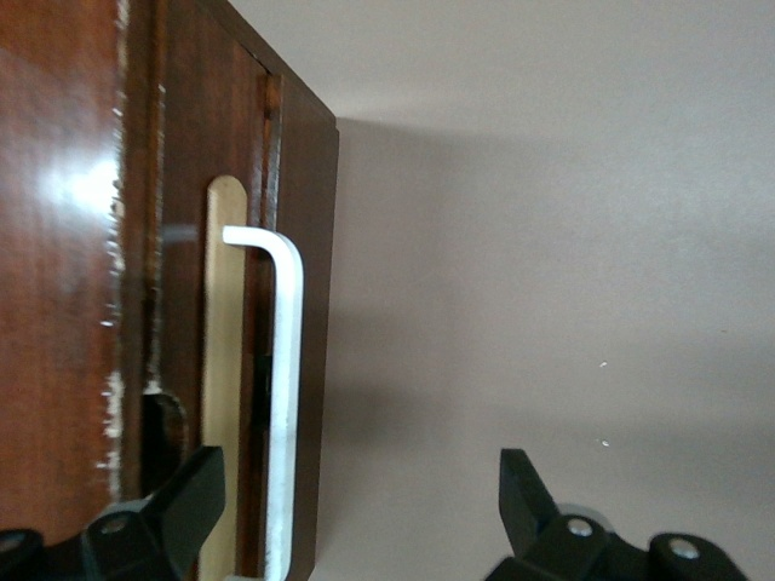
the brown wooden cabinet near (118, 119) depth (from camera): 13.8 cm.
